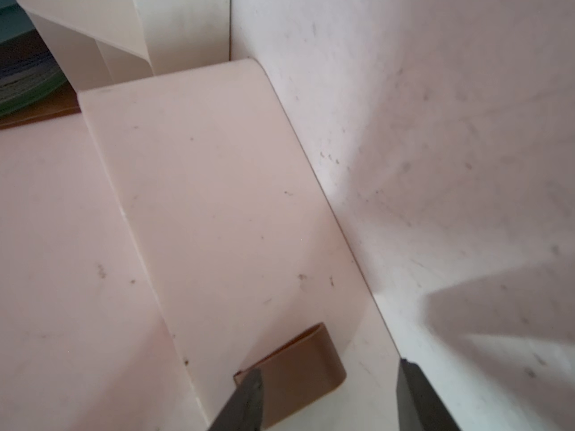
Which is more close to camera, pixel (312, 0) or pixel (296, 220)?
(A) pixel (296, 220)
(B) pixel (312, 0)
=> B
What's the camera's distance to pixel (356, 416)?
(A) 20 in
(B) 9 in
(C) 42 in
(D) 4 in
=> D
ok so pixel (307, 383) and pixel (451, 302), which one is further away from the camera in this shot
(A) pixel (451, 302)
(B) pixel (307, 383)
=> B
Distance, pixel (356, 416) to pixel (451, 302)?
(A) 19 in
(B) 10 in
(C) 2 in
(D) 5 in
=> C
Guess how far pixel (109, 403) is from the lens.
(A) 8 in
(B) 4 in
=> B
